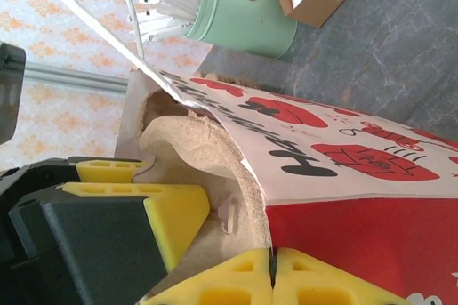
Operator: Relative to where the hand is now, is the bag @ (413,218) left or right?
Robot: My answer: right.
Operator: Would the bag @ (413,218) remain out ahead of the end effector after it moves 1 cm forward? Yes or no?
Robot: yes
